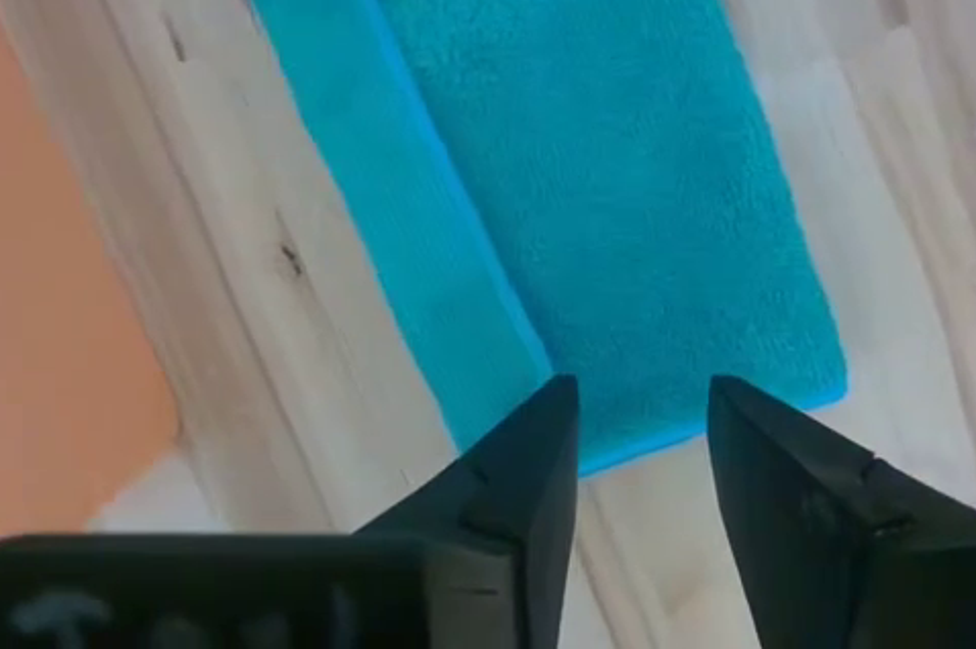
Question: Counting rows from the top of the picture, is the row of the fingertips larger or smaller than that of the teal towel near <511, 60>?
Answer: The row number is larger for the fingertips.

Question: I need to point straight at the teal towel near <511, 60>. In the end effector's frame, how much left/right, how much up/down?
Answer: The gripper should go 1.2 in to the left and 1.9 in up.

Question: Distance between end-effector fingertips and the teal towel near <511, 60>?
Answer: Distance is 5.0 in.

